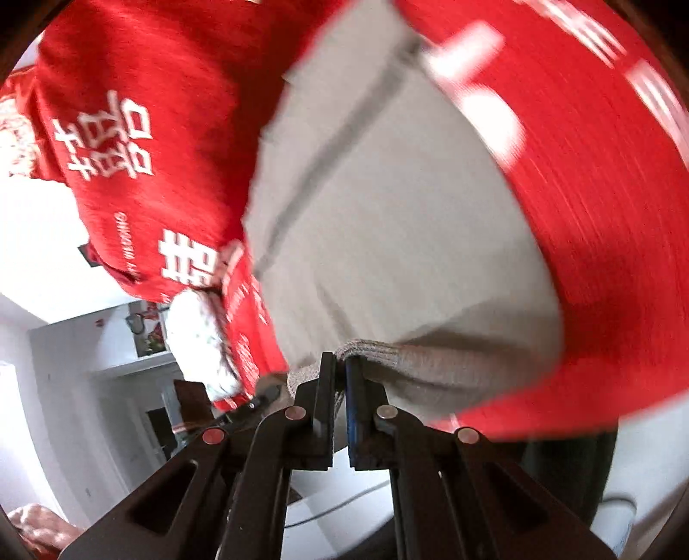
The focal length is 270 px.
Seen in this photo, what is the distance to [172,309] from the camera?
1.042 meters

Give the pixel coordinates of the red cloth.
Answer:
(603, 216)

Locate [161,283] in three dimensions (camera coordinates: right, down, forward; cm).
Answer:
(-70.5, -3.7, 89.4)

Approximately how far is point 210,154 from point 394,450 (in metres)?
0.469

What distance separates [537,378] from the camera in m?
0.089

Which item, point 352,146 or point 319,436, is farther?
point 352,146

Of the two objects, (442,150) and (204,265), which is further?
(204,265)

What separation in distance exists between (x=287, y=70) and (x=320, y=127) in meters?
0.196

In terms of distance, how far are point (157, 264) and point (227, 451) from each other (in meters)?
0.918

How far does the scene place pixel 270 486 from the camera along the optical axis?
46 millimetres

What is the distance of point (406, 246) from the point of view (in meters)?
0.143

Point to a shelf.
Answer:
(147,336)

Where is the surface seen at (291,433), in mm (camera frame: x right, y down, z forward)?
(-14, 41, 70)

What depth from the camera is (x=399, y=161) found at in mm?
137

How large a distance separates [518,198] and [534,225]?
13mm

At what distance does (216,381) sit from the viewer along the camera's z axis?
0.953 meters

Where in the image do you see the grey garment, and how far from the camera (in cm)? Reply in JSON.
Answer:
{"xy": [388, 216], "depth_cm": 15.1}

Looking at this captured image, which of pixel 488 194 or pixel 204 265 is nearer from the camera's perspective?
pixel 488 194

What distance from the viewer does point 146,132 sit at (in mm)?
294

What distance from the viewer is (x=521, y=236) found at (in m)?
0.090
